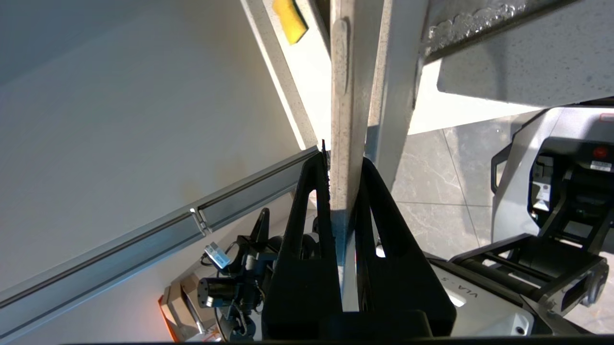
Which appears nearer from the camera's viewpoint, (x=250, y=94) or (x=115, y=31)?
(x=115, y=31)

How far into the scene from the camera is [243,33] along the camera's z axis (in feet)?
2.326

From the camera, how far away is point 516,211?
1073 mm

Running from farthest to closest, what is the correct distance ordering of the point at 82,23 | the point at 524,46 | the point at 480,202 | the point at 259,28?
the point at 480,202 > the point at 259,28 > the point at 82,23 > the point at 524,46

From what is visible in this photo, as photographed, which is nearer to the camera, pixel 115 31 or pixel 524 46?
pixel 524 46

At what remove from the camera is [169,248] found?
2.144 ft

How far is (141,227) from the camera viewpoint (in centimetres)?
61.8

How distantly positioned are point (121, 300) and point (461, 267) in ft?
6.943

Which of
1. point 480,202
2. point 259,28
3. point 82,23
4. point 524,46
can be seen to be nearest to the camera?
point 524,46

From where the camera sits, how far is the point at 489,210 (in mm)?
1417

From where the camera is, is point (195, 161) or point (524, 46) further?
point (195, 161)

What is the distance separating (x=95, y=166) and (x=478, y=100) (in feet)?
2.122

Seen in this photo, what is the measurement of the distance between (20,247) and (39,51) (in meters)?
0.336

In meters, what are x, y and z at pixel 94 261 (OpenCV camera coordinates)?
(-0.408, 0.169, 0.585)

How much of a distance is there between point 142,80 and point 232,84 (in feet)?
0.595

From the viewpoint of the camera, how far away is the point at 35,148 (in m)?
0.524

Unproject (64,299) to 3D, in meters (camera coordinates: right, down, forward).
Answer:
(-0.450, 0.233, 0.567)

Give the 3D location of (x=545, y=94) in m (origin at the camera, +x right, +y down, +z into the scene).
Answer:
(0.272, -0.091, 0.351)

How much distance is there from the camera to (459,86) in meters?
0.422

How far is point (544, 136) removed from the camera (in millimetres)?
920

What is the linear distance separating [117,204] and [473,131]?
1342 mm

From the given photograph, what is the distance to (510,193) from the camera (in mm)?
1069

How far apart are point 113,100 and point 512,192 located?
1.191m
